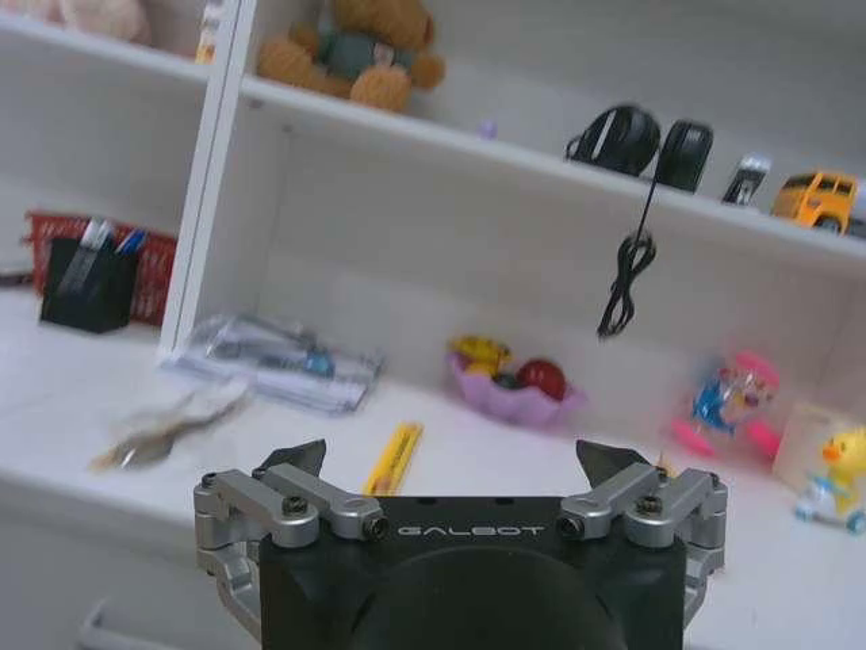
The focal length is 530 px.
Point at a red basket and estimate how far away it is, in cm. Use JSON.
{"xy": [49, 224], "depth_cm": 71.1}
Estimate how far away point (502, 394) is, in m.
0.705
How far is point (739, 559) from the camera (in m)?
0.486
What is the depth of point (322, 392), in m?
0.621
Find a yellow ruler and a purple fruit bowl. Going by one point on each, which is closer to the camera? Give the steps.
Yellow ruler: pixel (383, 484), depth ≈ 44.6 cm
Purple fruit bowl: pixel (524, 406), depth ≈ 71.6 cm
Comparison: 44.6 < 71.6
Closer to the camera: yellow ruler
